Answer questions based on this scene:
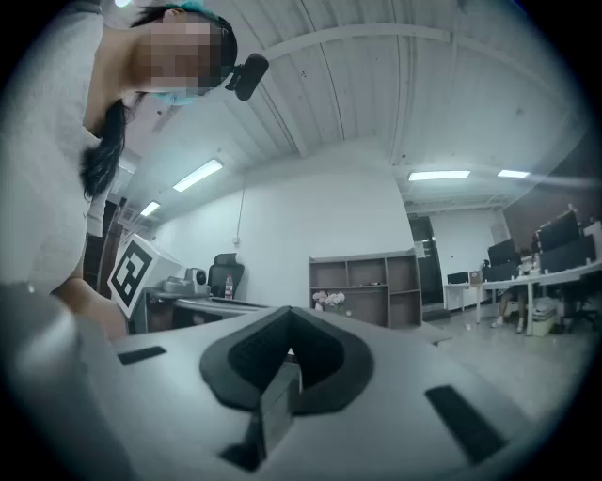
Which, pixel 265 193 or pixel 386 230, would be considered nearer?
pixel 386 230

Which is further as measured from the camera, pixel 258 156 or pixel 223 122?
pixel 258 156

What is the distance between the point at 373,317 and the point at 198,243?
2.667m

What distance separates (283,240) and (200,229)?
1680mm

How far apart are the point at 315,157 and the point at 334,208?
85.1 centimetres

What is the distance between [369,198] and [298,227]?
2.680 ft

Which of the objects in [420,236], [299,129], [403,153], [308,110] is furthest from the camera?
[420,236]

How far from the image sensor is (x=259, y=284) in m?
1.522

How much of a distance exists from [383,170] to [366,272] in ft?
3.851

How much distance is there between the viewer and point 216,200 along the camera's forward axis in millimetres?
2249

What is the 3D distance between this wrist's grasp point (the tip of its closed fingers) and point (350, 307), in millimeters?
1263

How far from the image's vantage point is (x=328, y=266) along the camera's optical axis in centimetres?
130.7

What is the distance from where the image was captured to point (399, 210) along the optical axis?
4.064 feet

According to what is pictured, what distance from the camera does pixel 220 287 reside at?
1.524 m

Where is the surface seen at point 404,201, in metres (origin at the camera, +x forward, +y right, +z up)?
(2.594, 2.245, 0.809)

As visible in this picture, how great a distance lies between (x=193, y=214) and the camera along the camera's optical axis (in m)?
2.420

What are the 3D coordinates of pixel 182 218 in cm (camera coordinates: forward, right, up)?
(257.9, -259.8, 45.6)

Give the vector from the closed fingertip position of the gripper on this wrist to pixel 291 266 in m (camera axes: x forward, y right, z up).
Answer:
(1.347, -0.088, -0.230)

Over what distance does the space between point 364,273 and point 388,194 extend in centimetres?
85.8

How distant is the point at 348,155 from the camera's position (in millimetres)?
1611

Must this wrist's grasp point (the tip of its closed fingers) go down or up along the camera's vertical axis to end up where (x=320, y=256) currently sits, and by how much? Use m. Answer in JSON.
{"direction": "down", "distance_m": 0.114}

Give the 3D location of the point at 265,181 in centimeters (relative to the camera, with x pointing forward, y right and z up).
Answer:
(194.0, -49.9, 83.1)

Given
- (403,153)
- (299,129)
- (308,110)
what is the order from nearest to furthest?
(308,110) → (299,129) → (403,153)

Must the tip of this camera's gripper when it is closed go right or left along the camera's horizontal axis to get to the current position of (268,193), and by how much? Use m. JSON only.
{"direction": "left", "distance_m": 0.421}

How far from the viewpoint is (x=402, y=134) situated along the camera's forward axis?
1.513 m

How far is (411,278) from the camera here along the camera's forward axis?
40.48 inches
